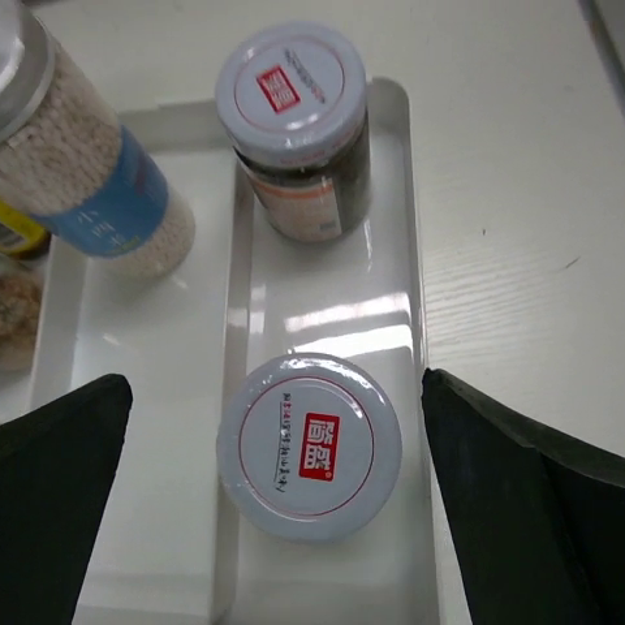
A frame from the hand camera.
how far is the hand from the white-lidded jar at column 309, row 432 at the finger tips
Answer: 1.6 in.
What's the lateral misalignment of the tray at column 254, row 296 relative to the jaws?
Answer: 0.6 in left.
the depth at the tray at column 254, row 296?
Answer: 10.5 in.
